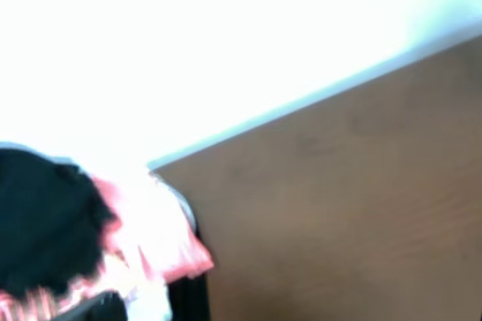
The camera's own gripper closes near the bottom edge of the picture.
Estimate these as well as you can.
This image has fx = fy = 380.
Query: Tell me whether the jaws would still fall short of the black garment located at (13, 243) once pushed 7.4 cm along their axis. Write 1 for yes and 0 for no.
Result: 1
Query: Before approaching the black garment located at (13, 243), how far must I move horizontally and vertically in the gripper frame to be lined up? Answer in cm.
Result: left 23.6 cm, down 11.4 cm
